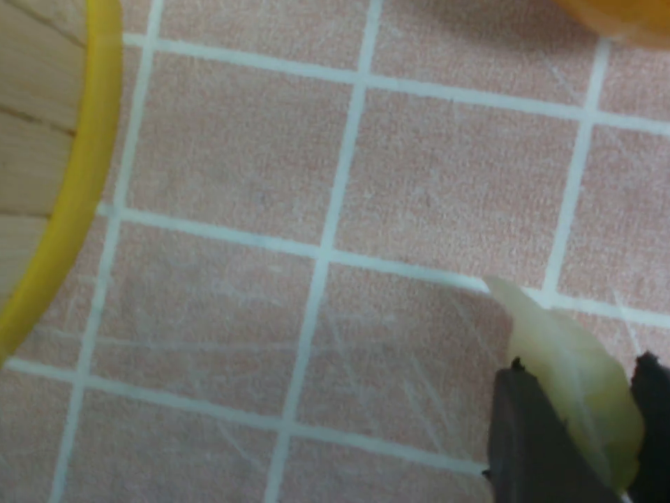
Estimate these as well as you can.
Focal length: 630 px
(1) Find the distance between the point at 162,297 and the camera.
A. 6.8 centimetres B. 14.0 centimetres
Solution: B. 14.0 centimetres
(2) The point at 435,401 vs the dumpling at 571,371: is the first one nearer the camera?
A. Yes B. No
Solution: B. No
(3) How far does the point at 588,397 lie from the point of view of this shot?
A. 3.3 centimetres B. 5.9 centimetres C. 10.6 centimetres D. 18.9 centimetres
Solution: C. 10.6 centimetres
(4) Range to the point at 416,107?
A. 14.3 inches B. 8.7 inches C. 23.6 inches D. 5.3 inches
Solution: D. 5.3 inches
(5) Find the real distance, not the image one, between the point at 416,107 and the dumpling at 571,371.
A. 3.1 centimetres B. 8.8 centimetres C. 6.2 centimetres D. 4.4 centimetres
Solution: C. 6.2 centimetres
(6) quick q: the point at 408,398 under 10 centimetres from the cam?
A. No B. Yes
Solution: A. No
